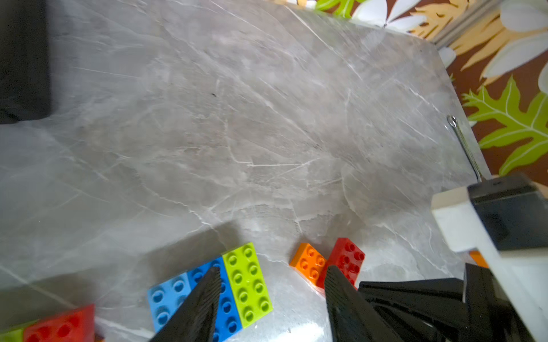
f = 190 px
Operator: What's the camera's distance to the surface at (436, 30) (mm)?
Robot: 567
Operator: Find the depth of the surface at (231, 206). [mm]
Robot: 237
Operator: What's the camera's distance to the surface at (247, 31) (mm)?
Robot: 322
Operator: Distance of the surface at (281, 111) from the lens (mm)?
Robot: 304
